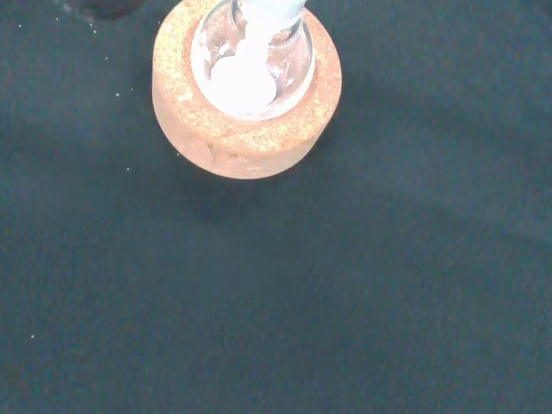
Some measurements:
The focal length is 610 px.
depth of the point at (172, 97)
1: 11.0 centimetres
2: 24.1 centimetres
2: 24.1 centimetres
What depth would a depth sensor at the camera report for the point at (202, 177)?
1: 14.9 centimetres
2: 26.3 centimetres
2: 26.3 centimetres
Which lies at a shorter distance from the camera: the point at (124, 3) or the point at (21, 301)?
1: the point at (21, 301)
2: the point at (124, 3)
1: the point at (21, 301)
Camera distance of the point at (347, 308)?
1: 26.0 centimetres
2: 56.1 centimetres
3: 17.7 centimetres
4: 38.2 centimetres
1: 26.0 centimetres
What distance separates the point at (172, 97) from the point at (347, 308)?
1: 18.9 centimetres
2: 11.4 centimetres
2: 11.4 centimetres
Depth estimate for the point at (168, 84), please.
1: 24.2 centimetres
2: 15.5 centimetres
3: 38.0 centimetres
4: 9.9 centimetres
1: 24.2 centimetres
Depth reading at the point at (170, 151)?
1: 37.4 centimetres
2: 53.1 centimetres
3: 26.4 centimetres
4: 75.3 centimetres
3: 26.4 centimetres
